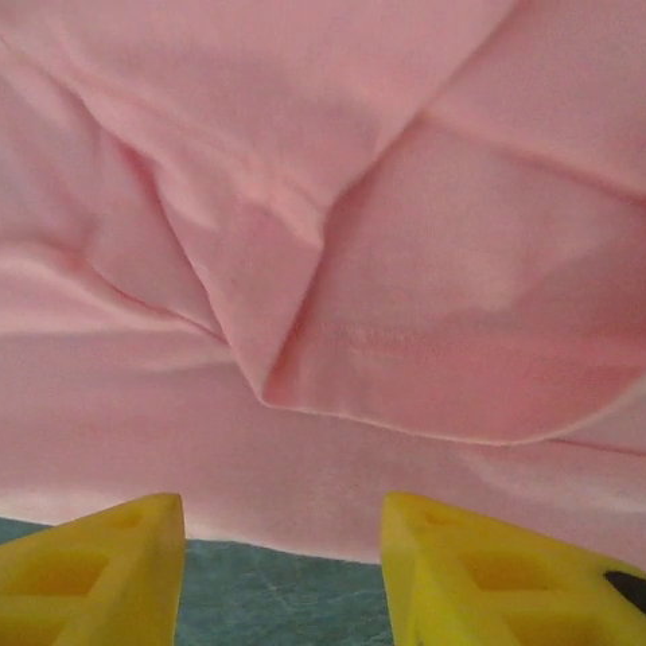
**Question:** Is the pink cloth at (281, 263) less than 4 inches from the gripper's fingertips? Return a boolean.
**Answer:** True

